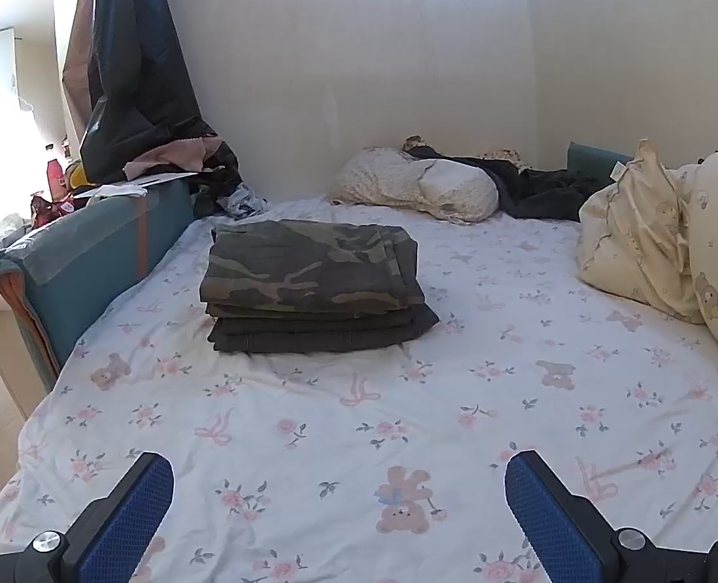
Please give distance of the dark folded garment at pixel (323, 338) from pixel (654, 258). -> 55.2 centimeters
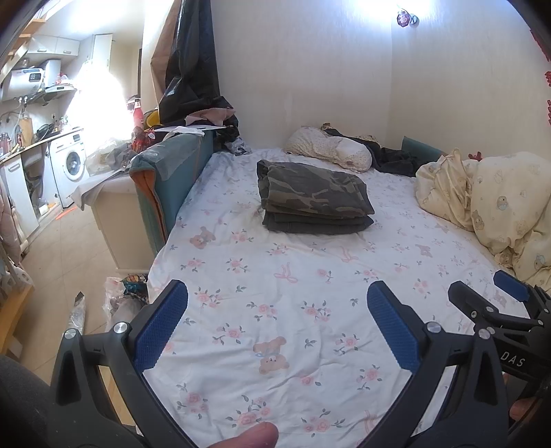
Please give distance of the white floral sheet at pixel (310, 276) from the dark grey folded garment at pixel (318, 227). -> 15.7 centimeters
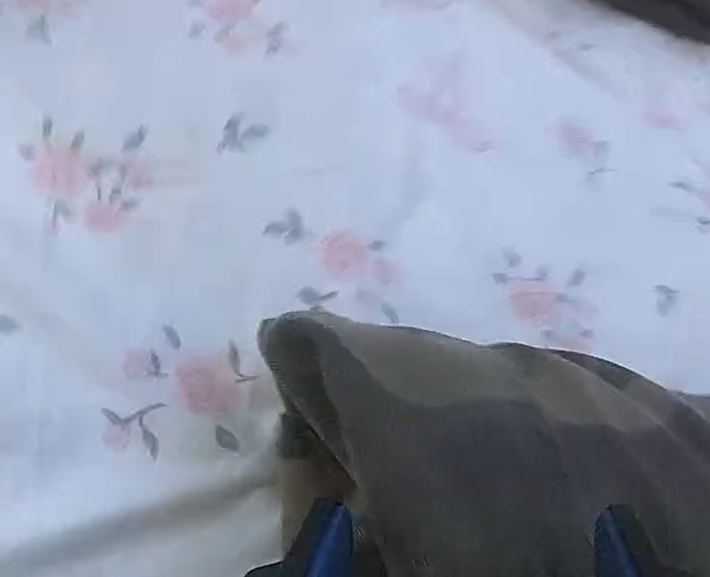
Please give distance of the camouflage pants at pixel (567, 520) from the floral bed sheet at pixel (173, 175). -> 16.6 centimeters
